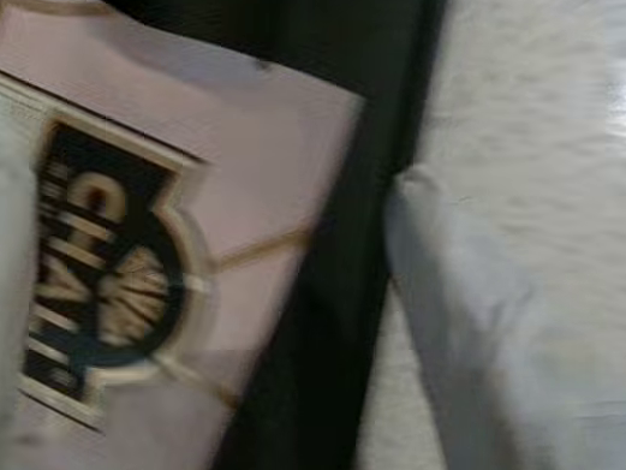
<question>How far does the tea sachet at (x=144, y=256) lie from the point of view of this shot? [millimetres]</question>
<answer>approx. 127 millimetres</answer>
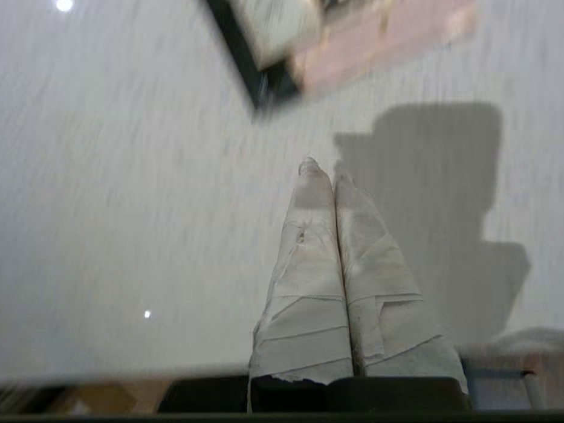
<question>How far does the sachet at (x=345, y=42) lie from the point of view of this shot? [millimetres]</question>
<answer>approx. 141 millimetres</answer>
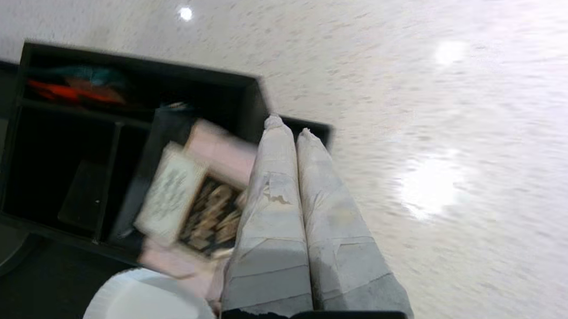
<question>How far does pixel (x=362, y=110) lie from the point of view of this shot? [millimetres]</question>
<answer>approx. 278 millimetres</answer>
